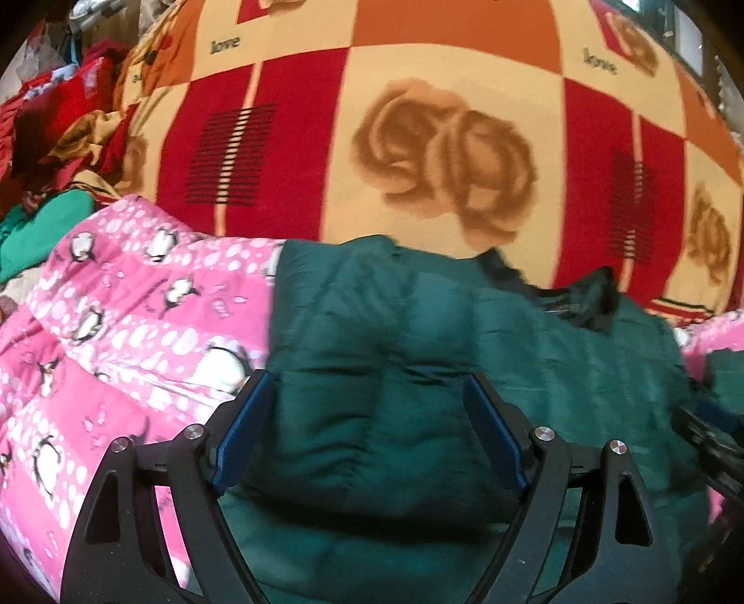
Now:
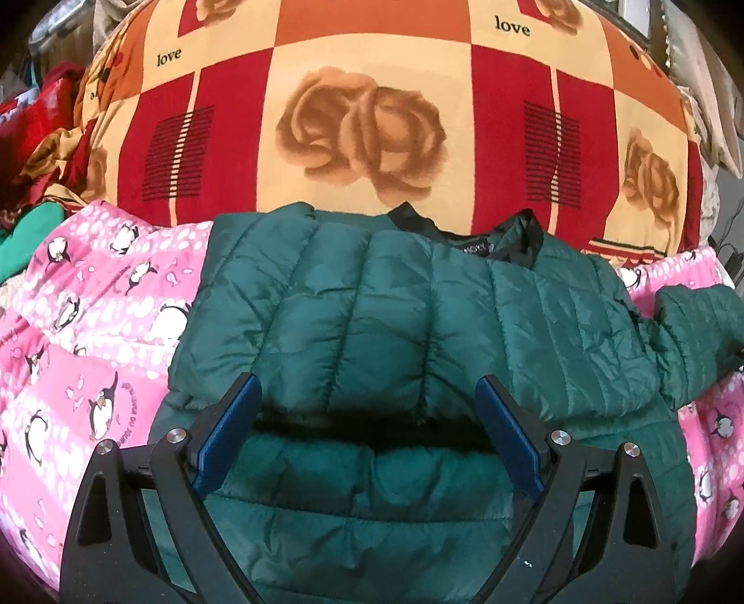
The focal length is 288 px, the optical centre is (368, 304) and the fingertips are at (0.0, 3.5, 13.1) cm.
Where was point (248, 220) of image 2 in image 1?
[329, 256]
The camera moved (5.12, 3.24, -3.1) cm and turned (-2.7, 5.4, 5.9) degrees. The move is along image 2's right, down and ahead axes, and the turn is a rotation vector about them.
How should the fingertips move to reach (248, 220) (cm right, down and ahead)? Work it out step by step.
Same point in image 1: (329, 256)
Lens distortion: too large to triangulate
Depth by eye ≈ 22.3 cm
Right of the camera ≈ -10.3 cm
Down from the camera ≈ -7.2 cm
Offset = (right, down, depth) − fingertips = (-10.3, -7.2, 22.3) − (0.0, 3.5, 13.1) = (-10.3, -10.7, 9.2) cm
Would the fingertips close on that exact spot? no
